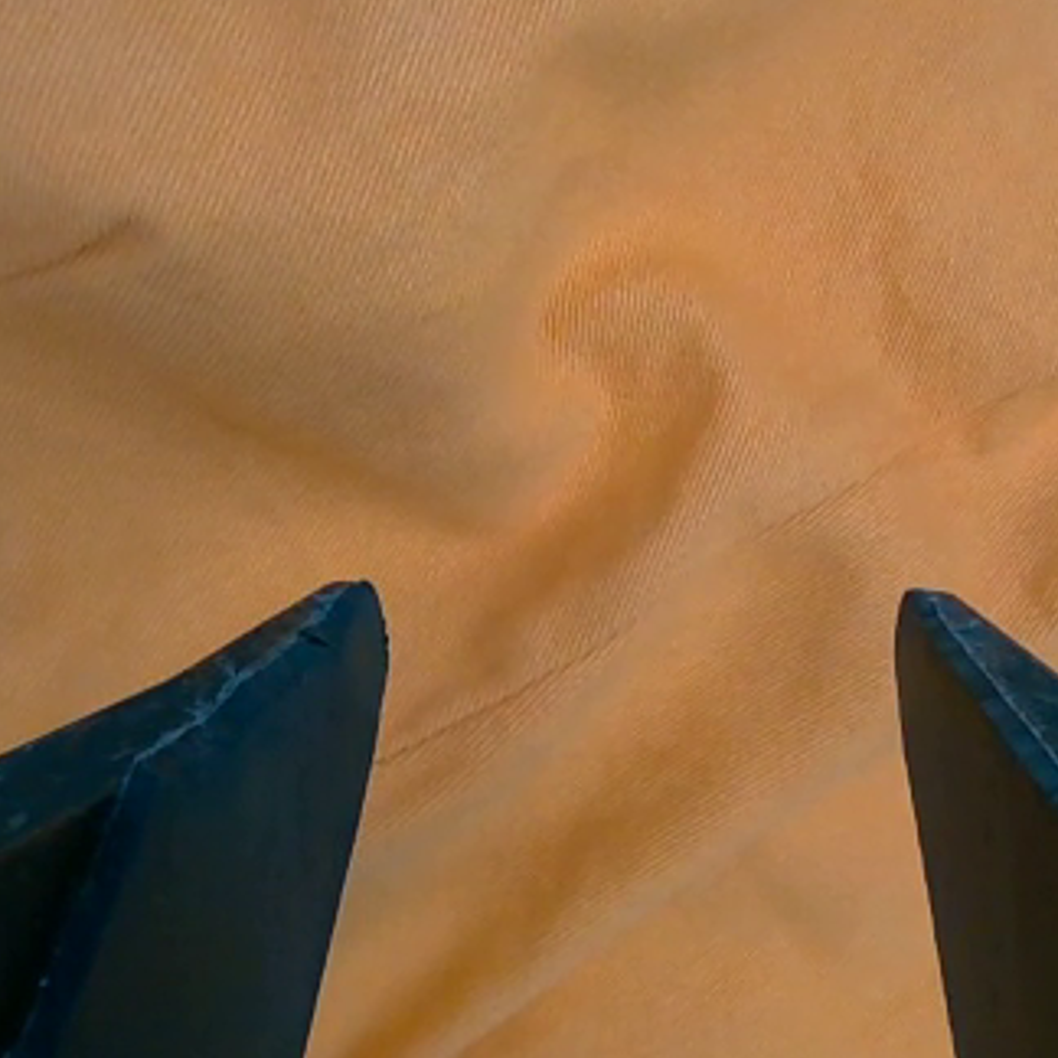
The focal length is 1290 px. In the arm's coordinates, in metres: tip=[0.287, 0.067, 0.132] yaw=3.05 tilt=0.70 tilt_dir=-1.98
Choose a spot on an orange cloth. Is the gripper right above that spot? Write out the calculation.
Orange cloth: at (635, 171)
Spot straight below the gripper: (521, 450)
Error right in the picture ~ 0.022 m
Error up in the picture ~ 0.052 m
Picture right, in the arm's axes = (cos(yaw), sin(yaw)) = (cos(3.05), sin(3.05)) = (-0.996, 0.091)
Picture up, in the arm's axes = (-sin(yaw), cos(yaw)) = (-0.091, -0.996)
Move = error right * picture right + error up * picture up = 0.022 * (-0.996, 0.091) + 0.052 * (-0.091, -0.996) = (-0.027, -0.050) m
Target = tip + move = (0.287, 0.067) + (-0.027, -0.050) = (0.260, 0.017) m
Length of the move = sqrt((-0.027)**2 + (-0.050)**2) = 0.057 m
Lined up (within 0.02 m)? 0.057 >= 0.02, so no
